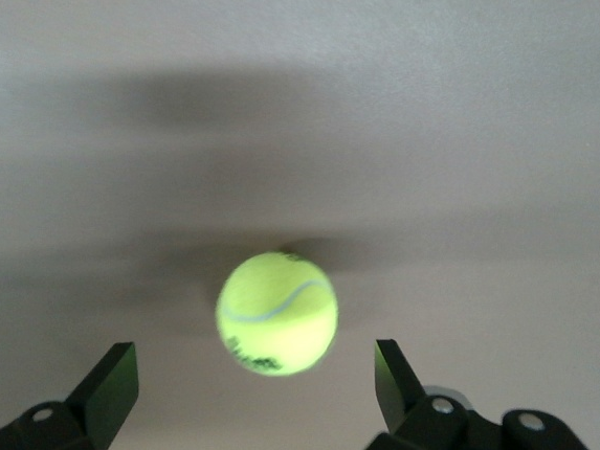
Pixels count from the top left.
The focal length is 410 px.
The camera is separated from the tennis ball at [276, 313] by 204 millimetres.
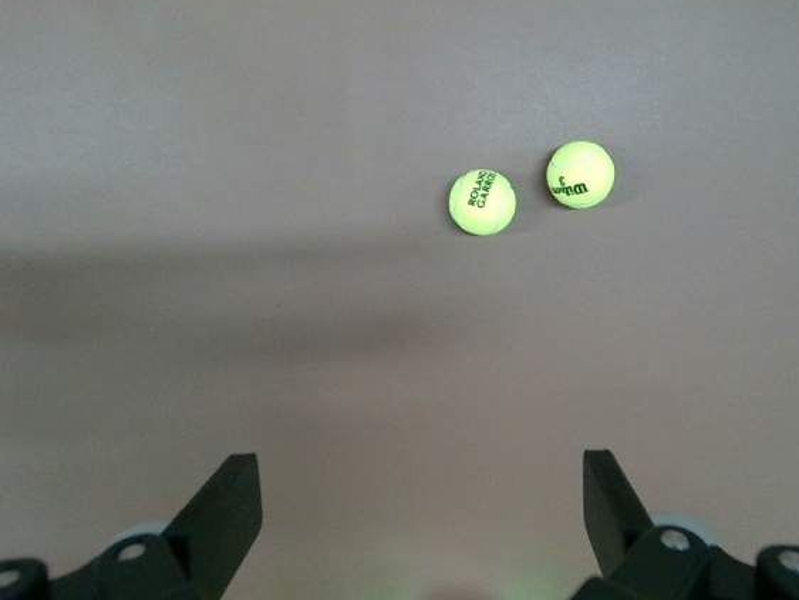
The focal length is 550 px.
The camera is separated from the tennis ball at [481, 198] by 544 millimetres.
